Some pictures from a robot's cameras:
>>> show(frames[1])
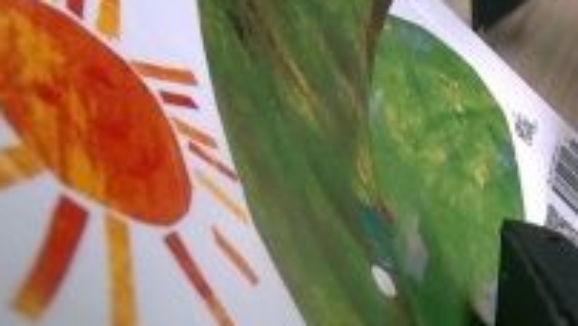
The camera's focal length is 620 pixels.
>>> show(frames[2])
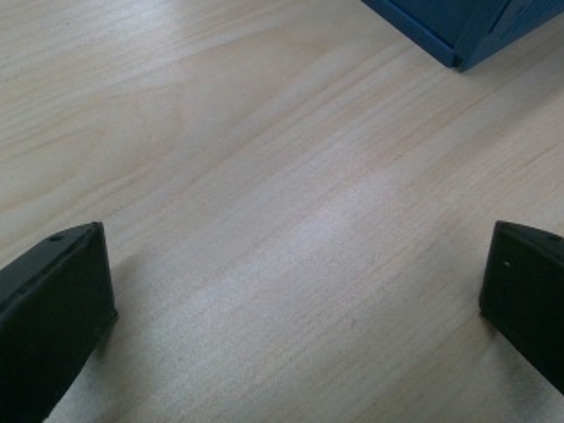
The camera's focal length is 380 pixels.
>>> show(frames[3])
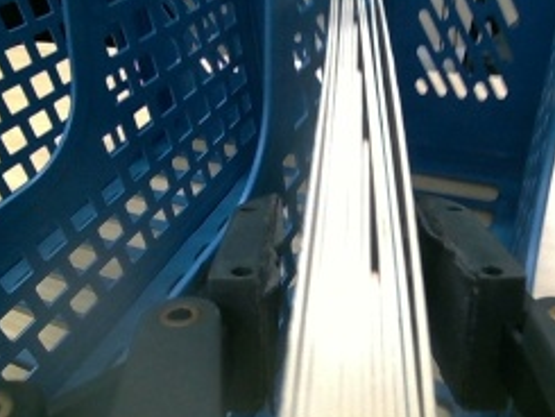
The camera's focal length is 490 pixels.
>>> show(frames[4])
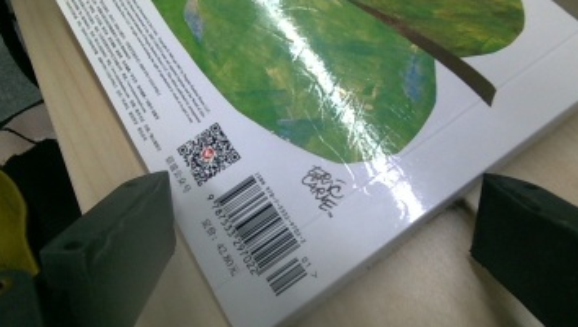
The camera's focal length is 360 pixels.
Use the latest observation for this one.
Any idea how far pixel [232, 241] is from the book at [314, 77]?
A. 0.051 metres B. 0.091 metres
A. 0.051 metres
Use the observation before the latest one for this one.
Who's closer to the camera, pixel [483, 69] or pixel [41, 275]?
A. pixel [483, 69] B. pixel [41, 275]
B. pixel [41, 275]
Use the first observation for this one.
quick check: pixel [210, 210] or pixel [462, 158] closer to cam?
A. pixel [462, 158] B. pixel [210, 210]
B. pixel [210, 210]
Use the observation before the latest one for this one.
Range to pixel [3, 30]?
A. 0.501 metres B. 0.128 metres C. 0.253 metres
C. 0.253 metres
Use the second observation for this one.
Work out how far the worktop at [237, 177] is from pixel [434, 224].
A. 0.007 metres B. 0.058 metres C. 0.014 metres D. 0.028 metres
B. 0.058 metres
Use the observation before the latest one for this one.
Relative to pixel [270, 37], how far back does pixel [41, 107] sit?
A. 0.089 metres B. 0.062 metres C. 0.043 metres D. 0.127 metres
D. 0.127 metres
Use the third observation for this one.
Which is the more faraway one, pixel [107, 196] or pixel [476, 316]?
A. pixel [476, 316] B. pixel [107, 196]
B. pixel [107, 196]
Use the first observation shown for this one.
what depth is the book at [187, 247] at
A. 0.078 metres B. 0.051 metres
A. 0.078 metres
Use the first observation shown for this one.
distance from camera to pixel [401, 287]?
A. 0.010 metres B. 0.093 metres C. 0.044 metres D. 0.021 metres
B. 0.093 metres
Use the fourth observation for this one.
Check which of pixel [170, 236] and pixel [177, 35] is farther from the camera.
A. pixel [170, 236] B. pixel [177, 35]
B. pixel [177, 35]
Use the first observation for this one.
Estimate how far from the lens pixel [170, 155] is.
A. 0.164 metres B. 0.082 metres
B. 0.082 metres
